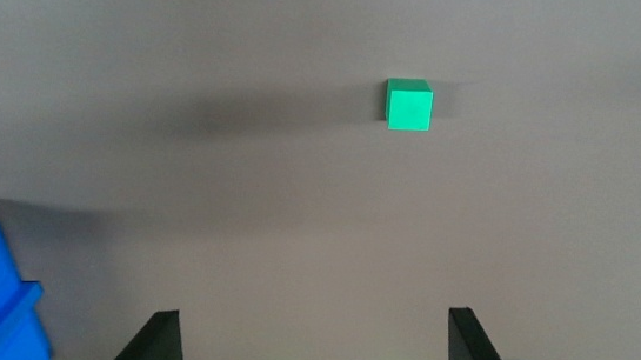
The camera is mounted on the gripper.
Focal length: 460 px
(1) How far is it, along the gripper's heading, from the fingertips to the bright green cube at pixel (408, 95)?
Solution: Close to 0.226 metres.
(2) Gripper-to-bright green cube at pixel (408, 95) alignment offset, please.
Solution: Translate 0.066 metres to the right and 0.080 metres up.
